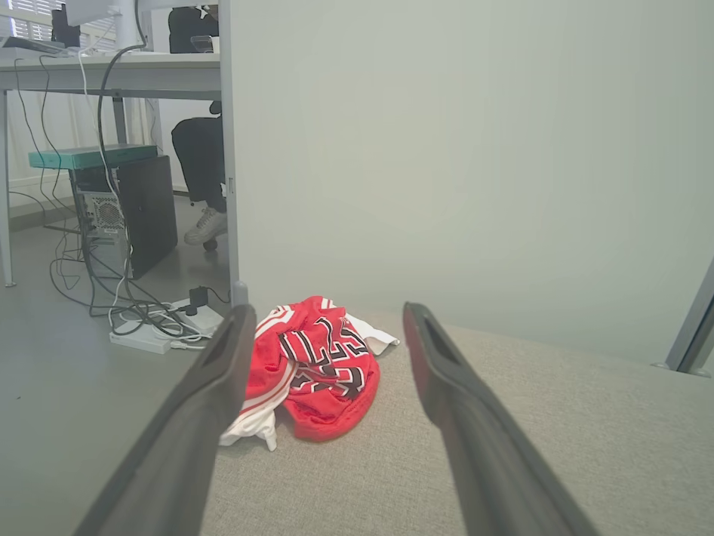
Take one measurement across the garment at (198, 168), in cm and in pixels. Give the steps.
Physical size ~ 36.2 cm
Edges: (196, 118), (200, 201)
Size in the image = sqrt((200 - 196)**2 + (201 - 118)**2) = 83 px
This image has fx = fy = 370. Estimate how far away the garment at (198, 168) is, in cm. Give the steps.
Depth = focal length * physical size / size in the image = 370 * 36.2 / 83 = 161.4 cm
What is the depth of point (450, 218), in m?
0.75
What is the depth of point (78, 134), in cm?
246.6
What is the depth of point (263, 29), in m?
0.73
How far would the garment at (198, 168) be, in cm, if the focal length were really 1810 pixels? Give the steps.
Depth = focal length * physical size / size in the image = 1810 * 36.2 / 83 = 789.4 cm
